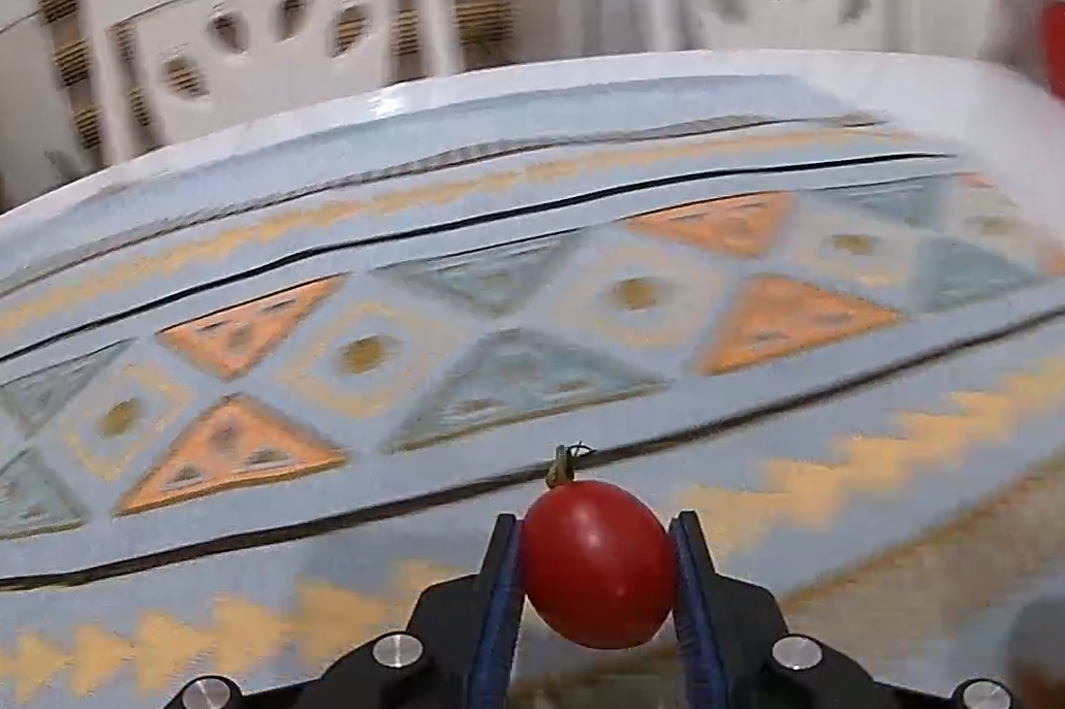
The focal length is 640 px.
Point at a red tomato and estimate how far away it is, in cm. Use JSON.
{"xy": [595, 555], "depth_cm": 10.3}
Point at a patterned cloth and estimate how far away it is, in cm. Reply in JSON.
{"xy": [188, 425], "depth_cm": 18.5}
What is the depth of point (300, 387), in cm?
19.7
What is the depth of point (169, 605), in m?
0.141
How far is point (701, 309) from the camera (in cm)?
22.5
